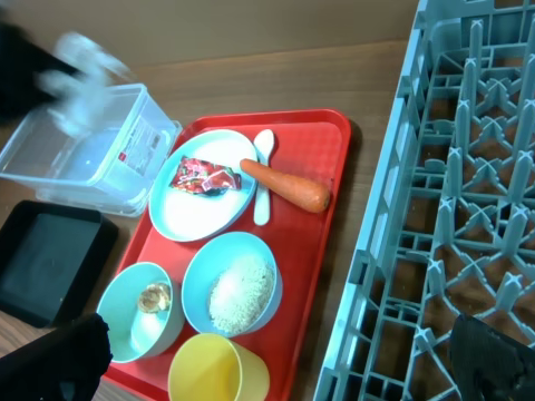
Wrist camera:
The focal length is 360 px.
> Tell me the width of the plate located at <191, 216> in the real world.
Around 18.4cm
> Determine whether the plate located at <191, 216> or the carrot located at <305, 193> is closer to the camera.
The carrot
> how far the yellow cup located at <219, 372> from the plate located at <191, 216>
Around 23.3cm
